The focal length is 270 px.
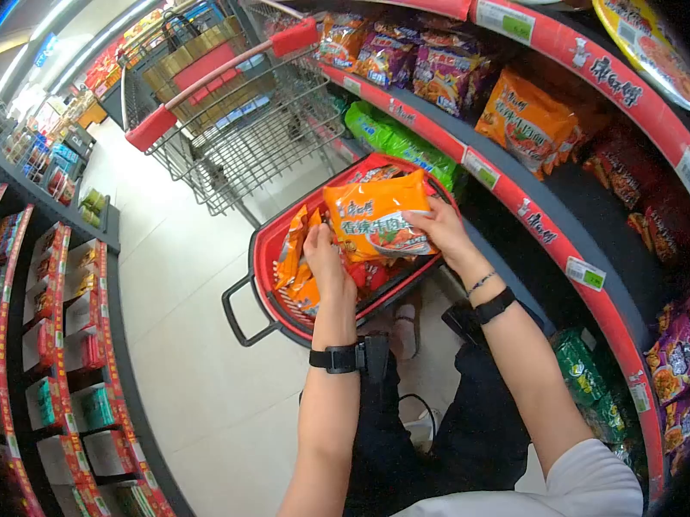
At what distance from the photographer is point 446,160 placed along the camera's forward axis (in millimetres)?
575

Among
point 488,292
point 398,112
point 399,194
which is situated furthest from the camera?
point 398,112

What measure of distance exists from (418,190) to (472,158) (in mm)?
171

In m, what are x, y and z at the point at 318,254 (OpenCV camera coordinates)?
(-0.036, -0.006, 0.364)

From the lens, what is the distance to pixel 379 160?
0.60 meters

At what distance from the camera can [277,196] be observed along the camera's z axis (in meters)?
1.08

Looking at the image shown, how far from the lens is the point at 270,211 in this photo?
1058 mm

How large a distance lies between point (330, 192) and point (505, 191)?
0.31 m

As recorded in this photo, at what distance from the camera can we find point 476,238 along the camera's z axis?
69.1 centimetres

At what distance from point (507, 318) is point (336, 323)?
0.732ft

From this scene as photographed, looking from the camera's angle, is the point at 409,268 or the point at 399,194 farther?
the point at 409,268

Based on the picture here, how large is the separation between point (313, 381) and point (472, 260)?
0.26 metres

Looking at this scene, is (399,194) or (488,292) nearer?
(488,292)

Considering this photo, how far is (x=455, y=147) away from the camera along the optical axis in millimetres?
453

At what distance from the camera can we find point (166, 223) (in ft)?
4.30

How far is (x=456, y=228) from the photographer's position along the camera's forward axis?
35.0 centimetres

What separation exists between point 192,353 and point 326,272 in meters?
0.83

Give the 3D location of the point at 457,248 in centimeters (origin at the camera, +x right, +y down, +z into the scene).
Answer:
(15.3, -1.4, 33.9)

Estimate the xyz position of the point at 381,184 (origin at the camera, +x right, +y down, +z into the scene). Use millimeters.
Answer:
(57, -112, 391)

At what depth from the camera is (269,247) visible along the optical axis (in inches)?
24.42

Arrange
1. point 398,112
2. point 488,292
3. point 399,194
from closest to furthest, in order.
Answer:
point 488,292 → point 399,194 → point 398,112

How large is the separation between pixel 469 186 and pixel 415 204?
40.5cm
